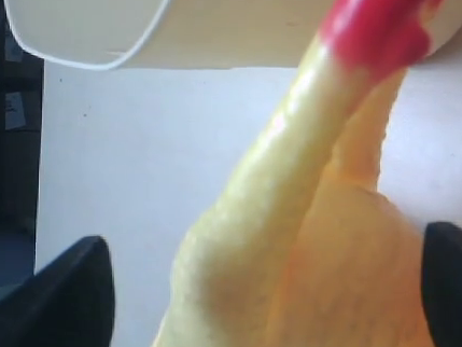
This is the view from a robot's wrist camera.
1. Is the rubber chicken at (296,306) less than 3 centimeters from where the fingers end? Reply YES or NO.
YES
